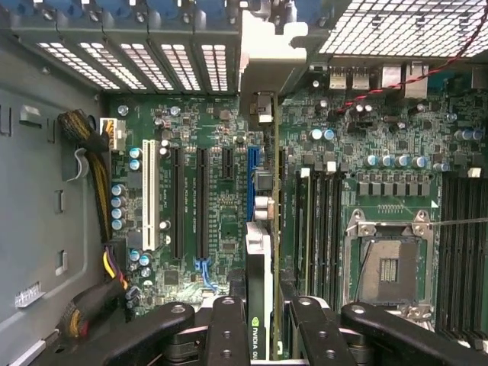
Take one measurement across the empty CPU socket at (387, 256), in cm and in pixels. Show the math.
Physical size ~ 7.7 cm
Edge pixels: (344, 256), (433, 258)
Size in pixels = sqrt((433 - 344)**2 + (258 - 256)**2) = 89 px
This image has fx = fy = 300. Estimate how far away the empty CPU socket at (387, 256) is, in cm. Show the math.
Distance from the camera = focal length * physical size / size in pixels = 300 * 7.7 / 89 = 26.0 cm
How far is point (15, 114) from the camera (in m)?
0.147
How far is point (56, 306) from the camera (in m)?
0.182
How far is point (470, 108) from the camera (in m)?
0.250
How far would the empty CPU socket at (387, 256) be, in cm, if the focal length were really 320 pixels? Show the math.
Distance from the camera = focal length * physical size / size in pixels = 320 * 7.7 / 89 = 27.7 cm
